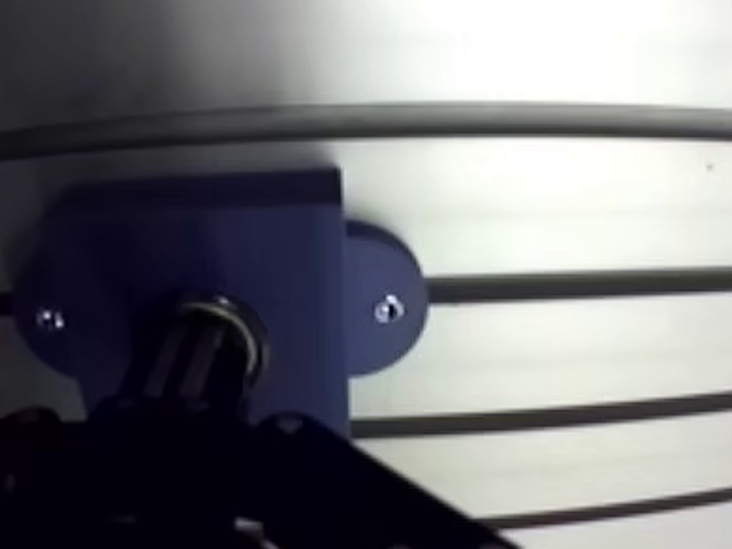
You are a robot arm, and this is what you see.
What's the camera's distance to the point at (x=326, y=36)?
A. 17 centimeters
B. 8 centimeters
C. 36 centimeters
A
Taking depth into account, what's the distance between the point at (x=15, y=360) and the point at (x=262, y=305)?
A. 20 centimeters
B. 30 centimeters
C. 9 centimeters
D. 14 centimeters
C
Has the point at (x=44, y=136) got more than 11 centimeters of space between it and the camera?
A. Yes
B. No
A
From where the camera stands, is the point at (x=15, y=360) or the point at (x=567, y=519) closer?
A. the point at (x=15, y=360)
B. the point at (x=567, y=519)
A
How far does the point at (x=591, y=292) sit from the point at (x=326, y=36)?
A. 17 centimeters
B. 11 centimeters
B
How far are the point at (x=691, y=164) and the point at (x=567, y=519) from each other?
A. 23 centimeters
B. 9 centimeters
C. 14 centimeters
C
Report the depth value at the point at (x=591, y=292).
A. 21 centimeters
B. 37 centimeters
A
